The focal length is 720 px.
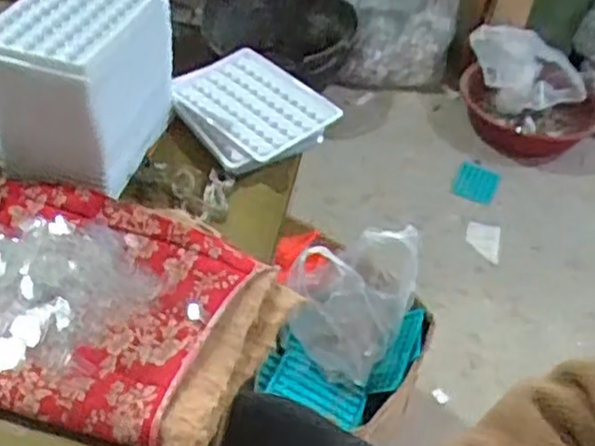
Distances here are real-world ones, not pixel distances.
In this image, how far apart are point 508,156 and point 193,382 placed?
1454 millimetres

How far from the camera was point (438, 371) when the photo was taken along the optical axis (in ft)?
4.201

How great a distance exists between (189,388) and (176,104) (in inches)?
10.95

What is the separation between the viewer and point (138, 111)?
538mm

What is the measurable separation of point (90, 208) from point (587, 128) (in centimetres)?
149.9

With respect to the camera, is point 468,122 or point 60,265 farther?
point 468,122

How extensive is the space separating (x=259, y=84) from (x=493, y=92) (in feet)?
4.171

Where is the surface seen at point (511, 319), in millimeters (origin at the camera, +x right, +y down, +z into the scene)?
(415, 186, 1407)

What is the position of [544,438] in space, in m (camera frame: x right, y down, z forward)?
(0.105, 0.092, 0.311)

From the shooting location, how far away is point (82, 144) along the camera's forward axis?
493 millimetres

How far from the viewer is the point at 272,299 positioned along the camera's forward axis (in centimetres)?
46.6

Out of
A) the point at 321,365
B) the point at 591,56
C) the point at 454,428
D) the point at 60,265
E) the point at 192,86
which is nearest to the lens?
the point at 60,265

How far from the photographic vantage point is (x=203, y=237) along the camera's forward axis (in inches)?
19.10

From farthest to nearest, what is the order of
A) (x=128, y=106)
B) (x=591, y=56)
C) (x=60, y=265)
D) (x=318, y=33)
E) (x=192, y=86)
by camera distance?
(x=318, y=33)
(x=591, y=56)
(x=192, y=86)
(x=128, y=106)
(x=60, y=265)

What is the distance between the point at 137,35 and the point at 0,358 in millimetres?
241

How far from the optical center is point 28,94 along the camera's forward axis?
0.474 metres

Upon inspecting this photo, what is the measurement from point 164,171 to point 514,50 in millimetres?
1434

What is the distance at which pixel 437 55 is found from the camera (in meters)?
2.014

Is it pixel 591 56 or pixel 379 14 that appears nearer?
pixel 591 56

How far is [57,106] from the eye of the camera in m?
0.476

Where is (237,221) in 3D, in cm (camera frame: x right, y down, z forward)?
(-4.6, -0.1, 54.5)

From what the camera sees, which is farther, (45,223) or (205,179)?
(205,179)

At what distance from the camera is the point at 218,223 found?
53.7 centimetres
